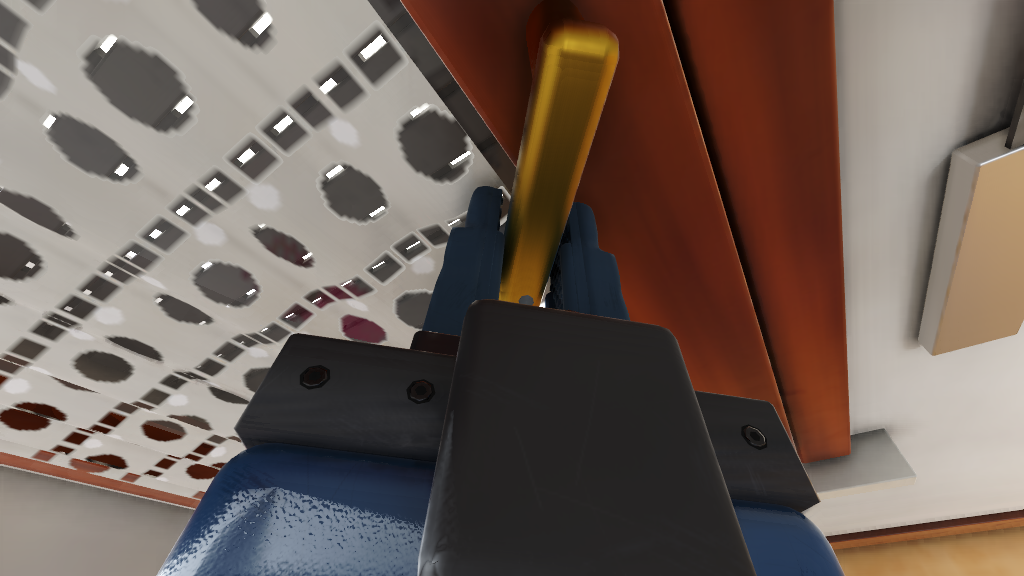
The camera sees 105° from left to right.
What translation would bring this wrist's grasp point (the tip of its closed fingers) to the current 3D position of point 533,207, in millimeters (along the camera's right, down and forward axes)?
(0, 2, -44)

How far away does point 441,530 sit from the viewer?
3.5cm

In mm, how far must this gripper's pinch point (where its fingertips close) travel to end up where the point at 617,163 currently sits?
44

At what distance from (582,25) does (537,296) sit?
81 mm

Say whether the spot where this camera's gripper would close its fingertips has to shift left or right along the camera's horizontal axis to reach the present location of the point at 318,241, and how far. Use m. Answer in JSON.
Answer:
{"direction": "left", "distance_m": 0.087}

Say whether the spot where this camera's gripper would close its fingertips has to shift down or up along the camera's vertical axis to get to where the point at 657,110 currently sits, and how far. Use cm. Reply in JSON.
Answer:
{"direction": "up", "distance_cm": 3.9}

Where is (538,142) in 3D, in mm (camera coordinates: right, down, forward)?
(7, -36, 100)

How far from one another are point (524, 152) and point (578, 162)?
0.56 inches

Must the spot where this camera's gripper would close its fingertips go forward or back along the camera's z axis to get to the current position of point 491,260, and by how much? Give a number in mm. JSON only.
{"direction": "back", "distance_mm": 42}

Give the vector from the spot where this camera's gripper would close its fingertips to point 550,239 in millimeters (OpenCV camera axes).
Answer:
(6, 10, -35)

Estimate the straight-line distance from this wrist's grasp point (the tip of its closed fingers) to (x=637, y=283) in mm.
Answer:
82

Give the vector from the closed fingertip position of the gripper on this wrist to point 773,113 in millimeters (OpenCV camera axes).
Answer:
(100, -46, 5)

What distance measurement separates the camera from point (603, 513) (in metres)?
0.04

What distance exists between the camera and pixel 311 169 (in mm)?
151

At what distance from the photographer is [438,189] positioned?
0.15m

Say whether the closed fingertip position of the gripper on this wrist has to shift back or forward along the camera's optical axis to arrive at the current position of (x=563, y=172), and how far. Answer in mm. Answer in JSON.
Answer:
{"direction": "back", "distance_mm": 51}

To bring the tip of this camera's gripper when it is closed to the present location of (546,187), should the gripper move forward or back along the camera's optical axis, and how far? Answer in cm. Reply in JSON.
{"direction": "back", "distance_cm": 4.8}

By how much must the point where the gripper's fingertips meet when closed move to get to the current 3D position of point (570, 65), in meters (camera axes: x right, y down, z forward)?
(0.007, -0.024, -0.070)

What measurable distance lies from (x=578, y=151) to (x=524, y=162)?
0.047 feet

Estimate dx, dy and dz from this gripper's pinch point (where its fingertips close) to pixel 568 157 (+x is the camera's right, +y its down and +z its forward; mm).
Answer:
(8, -9, -54)
